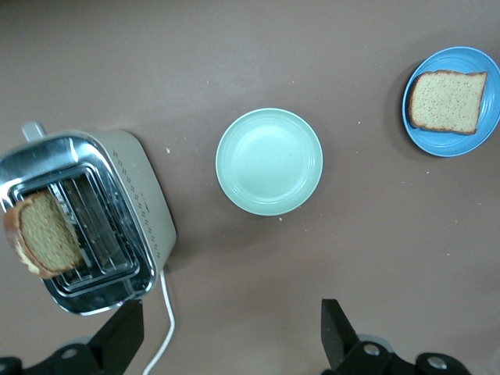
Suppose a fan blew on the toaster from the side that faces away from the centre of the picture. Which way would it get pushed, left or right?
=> Right.
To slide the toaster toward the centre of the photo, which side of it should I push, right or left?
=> Left.
